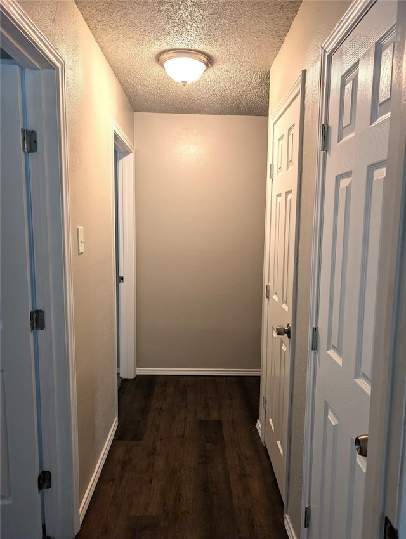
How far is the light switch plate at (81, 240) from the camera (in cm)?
176.1
